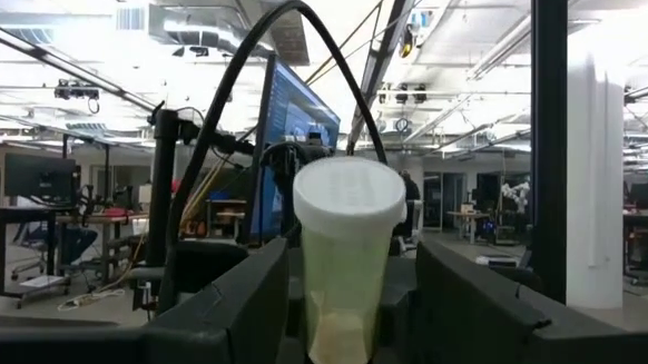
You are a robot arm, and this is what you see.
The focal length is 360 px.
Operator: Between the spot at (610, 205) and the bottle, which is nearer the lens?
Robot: the bottle
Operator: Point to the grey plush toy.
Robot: no grey plush toy in view
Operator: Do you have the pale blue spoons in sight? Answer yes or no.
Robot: no
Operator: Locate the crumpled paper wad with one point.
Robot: crumpled paper wad not found
